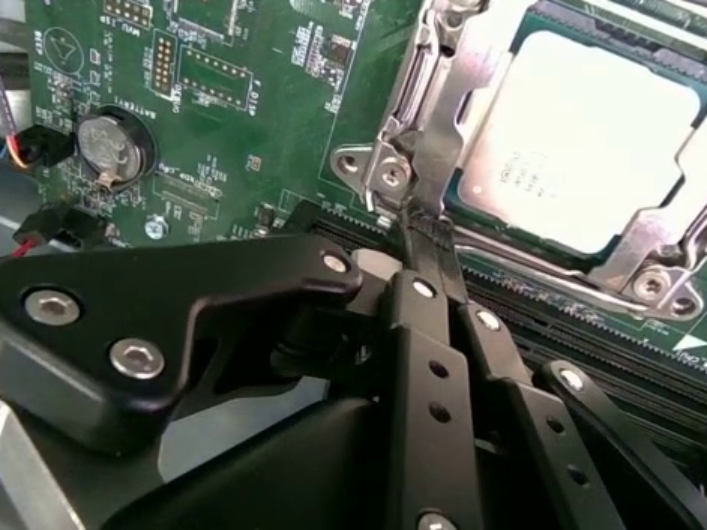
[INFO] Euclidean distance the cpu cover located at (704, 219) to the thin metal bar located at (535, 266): 1.6 inches
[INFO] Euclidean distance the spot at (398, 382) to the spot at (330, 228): 3.2 inches
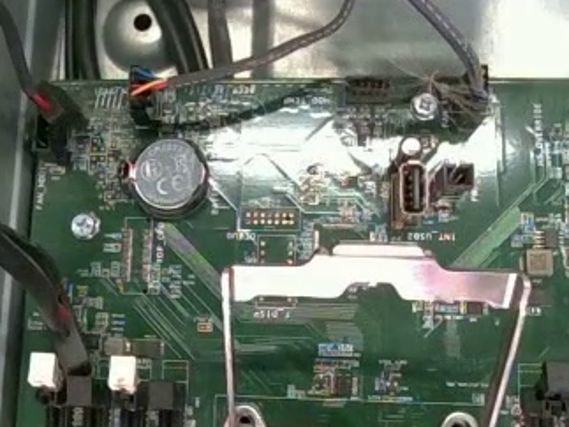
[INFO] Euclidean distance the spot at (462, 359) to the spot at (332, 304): 1.4 inches
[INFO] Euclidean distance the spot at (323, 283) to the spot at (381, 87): 3.0 inches
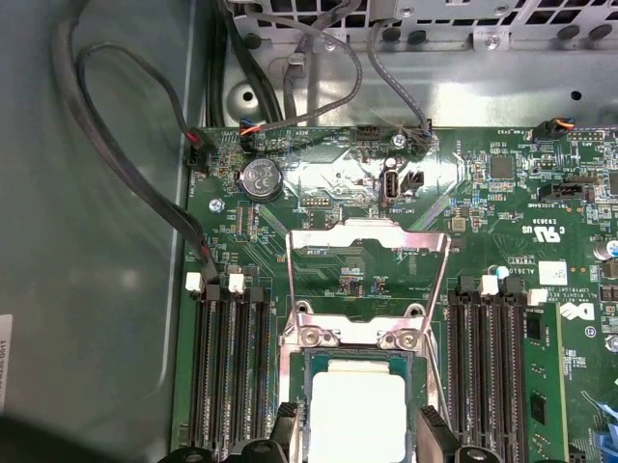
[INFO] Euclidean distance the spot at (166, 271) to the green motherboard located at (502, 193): 6.8 inches
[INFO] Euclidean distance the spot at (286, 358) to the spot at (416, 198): 4.1 inches
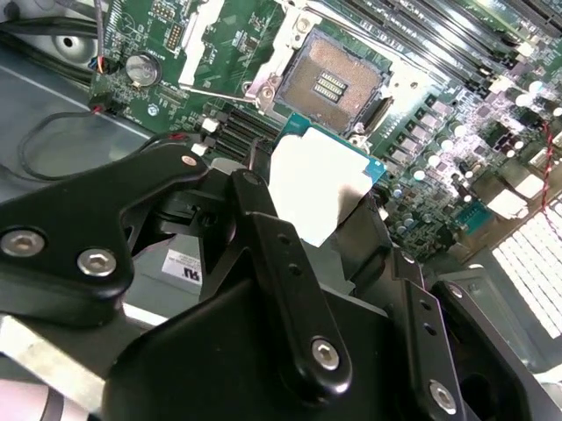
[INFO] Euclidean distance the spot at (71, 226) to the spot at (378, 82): 8.2 inches
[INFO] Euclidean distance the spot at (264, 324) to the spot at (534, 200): 9.9 inches
